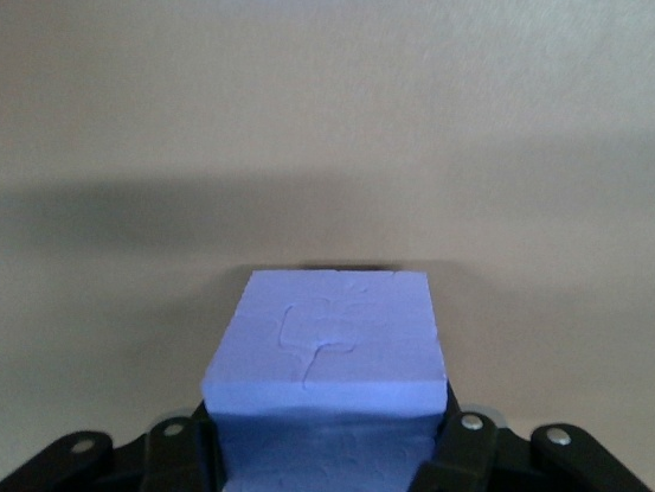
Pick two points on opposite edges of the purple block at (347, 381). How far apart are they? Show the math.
True size ≈ 5.9 cm
Opposite edges: (203, 381), (445, 381)
Size in pixels = 445 − 203 = 242 px
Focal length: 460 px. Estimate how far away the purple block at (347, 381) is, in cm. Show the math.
Distance from the camera = focal length × true size ÷ size in pixels = 460 × 5.9 ÷ 242 = 11.2 cm
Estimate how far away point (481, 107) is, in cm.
17.7
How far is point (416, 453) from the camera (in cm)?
11.7
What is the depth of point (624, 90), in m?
0.17
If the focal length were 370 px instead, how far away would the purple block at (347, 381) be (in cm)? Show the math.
Distance from the camera = focal length × true size ÷ size in pixels = 370 × 5.9 ÷ 242 = 9.0 cm
